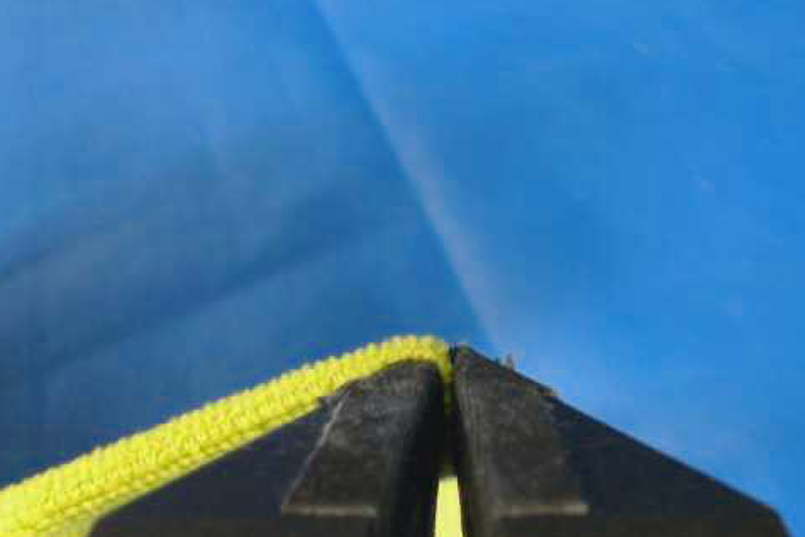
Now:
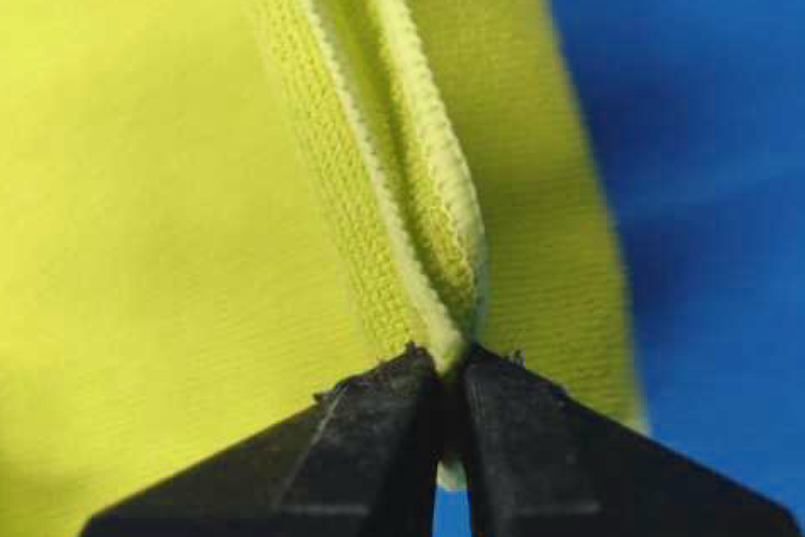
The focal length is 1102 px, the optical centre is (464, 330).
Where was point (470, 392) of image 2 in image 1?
on the gripper
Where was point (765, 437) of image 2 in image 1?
hidden
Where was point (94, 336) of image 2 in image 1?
out of view
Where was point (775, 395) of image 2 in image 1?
hidden
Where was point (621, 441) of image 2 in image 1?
on the gripper
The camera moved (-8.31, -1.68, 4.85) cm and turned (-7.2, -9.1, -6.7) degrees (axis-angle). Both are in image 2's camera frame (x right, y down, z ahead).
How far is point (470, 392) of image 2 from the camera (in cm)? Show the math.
In image 1: it moves with the camera, so can't triangulate
Depth by eye ≈ 12.9 cm
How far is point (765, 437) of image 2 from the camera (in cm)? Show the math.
In image 1: hidden, so can't triangulate
Depth by eye ≈ 24.9 cm
